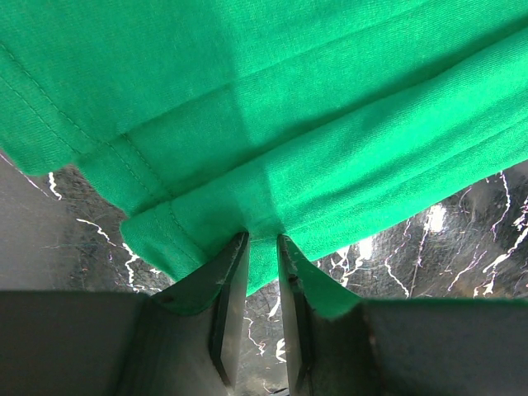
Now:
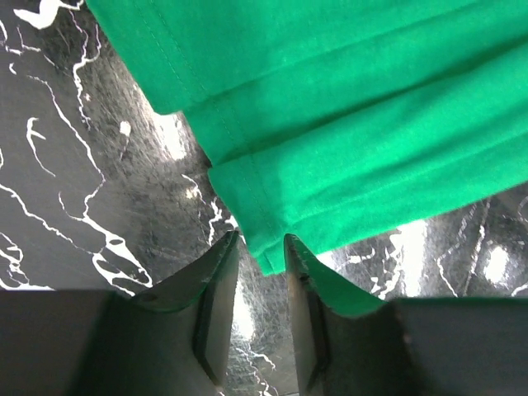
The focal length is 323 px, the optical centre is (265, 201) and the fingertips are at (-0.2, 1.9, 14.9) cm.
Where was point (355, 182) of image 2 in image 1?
[294, 214]
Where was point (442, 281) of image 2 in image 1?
[391, 278]
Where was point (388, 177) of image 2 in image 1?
[331, 205]
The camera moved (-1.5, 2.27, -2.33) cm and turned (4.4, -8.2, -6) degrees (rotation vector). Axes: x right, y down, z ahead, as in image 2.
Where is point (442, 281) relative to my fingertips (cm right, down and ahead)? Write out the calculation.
Match in image 1: (391, 278)
Lens distortion: small
With the camera's turn undone = (391, 278) rotated by (-4.4, 8.2, 6) degrees = (440, 328)
Parallax in y = 328 - 281 = 47 px
Pixels from centre = 328 - 201 = 127 px
Depth = (focal length · move down - pixels from centre · move ahead) / parallax = (323 · 2.27 - 127 · (-2.33)) / 47 = (733.21 - (-295.91)) / 47 = 1029.12 / 47 = 21.9 cm
Right of the camera ≈ 12.2 cm
Down from the camera ≈ 5.5 cm
From the fingertips = (right, down, depth) - fingertips = (12.2, 5.5, 21.9) - (-0.2, 1.9, 14.9) = (12.4, 3.6, 7.0) cm
Would the fingertips close on that exact spot? no
